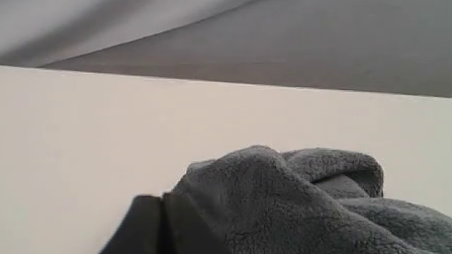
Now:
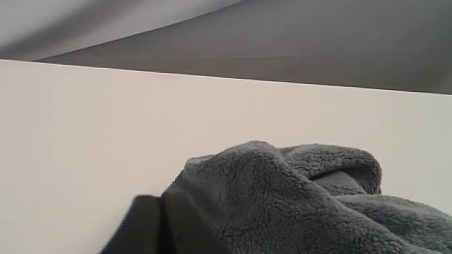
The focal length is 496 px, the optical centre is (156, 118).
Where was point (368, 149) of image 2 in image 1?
[370, 153]
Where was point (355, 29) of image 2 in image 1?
[354, 32]
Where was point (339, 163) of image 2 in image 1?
[341, 167]
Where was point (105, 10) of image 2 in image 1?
[105, 16]
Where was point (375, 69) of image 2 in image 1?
[375, 72]
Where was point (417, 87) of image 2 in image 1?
[417, 89]
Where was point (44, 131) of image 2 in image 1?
[46, 136]
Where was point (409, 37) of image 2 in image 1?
[408, 40]
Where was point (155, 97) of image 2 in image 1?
[155, 102]
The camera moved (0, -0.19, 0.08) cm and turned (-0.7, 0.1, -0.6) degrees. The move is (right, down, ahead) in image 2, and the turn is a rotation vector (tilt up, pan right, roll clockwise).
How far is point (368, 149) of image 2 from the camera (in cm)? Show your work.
In image 1: (370, 153)
Lens distortion: small
Corrected for the turn = (370, 153) rotated by (0.7, -0.1, 0.6) degrees = (368, 149)
Disparity in x = 368 - 368 = 0 px, too small to triangulate
Depth ≈ 53.3 cm
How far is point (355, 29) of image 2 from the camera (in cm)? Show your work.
In image 1: (354, 32)
Lens distortion: small
Corrected for the turn = (354, 32) rotated by (0.7, -0.1, 0.6) degrees = (354, 28)
Disparity in x = 354 - 355 = -1 px, too small to triangulate
Depth ≈ 101.8 cm
